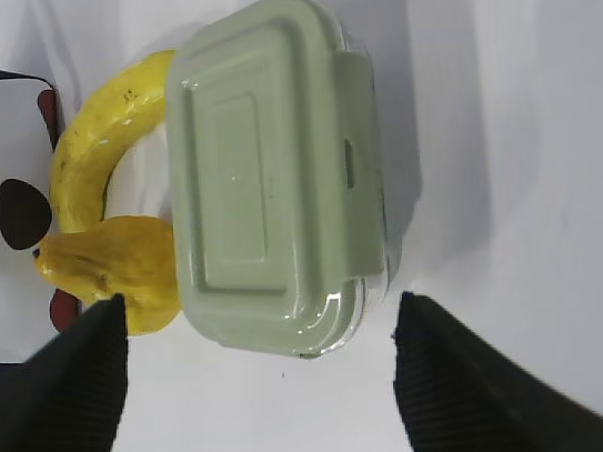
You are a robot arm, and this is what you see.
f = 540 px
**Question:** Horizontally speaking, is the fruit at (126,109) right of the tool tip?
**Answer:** No.

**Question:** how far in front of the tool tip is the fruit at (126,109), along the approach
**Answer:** Estimated 23.9 cm.

